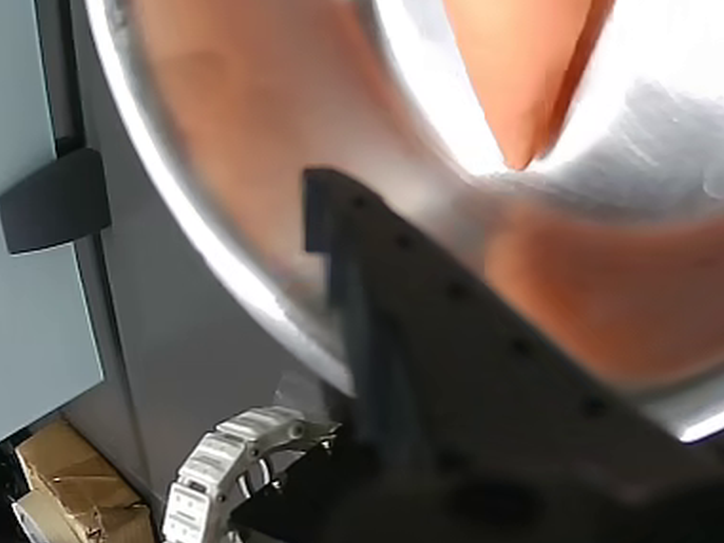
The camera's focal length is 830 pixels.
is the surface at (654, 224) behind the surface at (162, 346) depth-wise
no
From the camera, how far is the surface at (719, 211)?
around 217 millimetres
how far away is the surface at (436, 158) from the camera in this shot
around 269 millimetres
